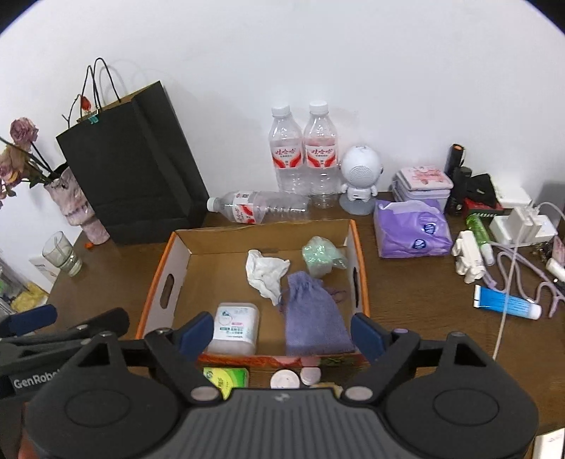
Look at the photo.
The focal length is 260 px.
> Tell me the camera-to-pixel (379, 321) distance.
38 centimeters
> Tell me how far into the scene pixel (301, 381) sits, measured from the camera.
34 centimeters
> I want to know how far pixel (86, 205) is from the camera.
50 centimeters
